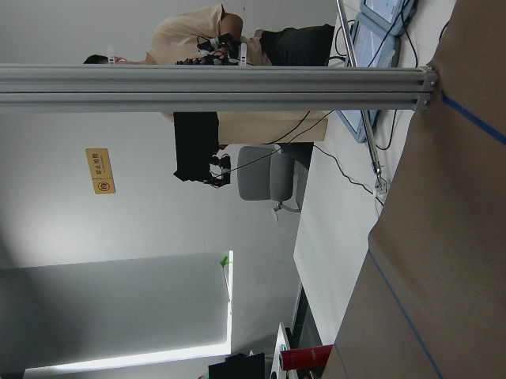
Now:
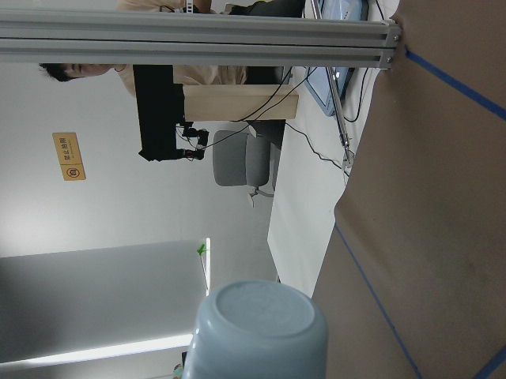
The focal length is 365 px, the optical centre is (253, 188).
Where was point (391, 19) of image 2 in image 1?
[428, 66]
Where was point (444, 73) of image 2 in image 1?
[481, 120]
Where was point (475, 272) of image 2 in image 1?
out of view
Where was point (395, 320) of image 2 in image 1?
[431, 348]
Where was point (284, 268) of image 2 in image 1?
[311, 286]
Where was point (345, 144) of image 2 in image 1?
[377, 171]
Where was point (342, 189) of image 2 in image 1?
[375, 215]
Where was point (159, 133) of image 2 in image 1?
[194, 155]
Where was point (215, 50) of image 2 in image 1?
[266, 99]
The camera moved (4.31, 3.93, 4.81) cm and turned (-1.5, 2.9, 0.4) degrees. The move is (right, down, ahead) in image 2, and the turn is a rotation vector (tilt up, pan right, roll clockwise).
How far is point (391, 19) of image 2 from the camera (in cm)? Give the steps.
Same point in image 1: (428, 66)
Lens distortion: small
Without the rotation = (428, 66) rotated by (1.5, -2.9, -0.4) degrees = (406, 57)
Parallax in y = 57 - 19 = 38 px
Pixels from centre = 57 - 188 = -131 px
Depth = (focal length · move down - pixels from centre · move ahead) / parallax = (365 · 3.93 - (-131) · 4.81) / 38 = (1434.45 - (-630.11)) / 38 = 2064.56 / 38 = 54.3 cm
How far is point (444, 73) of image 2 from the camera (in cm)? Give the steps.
Same point in image 1: (481, 120)
Lens distortion: small
Without the rotation = (481, 120) rotated by (1.5, -2.9, -0.4) degrees = (457, 111)
Parallax in y = 111 - 73 = 38 px
Pixels from centre = 111 - 188 = -77 px
Depth = (focal length · move down - pixels from centre · move ahead) / parallax = (365 · 3.93 - (-77) · 4.81) / 38 = (1434.45 - (-370.37)) / 38 = 1804.82 / 38 = 47.5 cm
